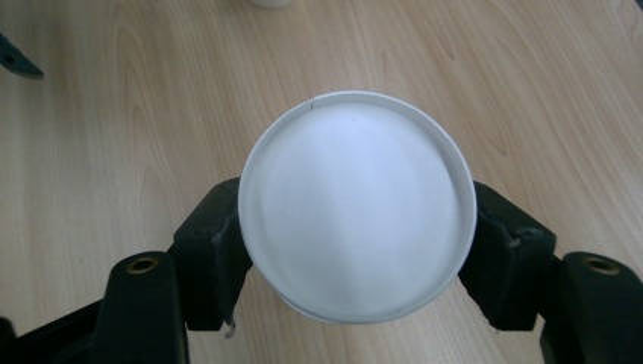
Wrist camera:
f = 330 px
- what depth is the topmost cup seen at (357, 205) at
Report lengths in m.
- 0.076 m
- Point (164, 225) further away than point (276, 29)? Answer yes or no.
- No
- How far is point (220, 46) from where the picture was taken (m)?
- 0.303 m
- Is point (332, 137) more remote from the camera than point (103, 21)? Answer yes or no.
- No
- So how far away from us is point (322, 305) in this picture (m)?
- 0.070 m
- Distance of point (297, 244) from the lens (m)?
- 0.074 m
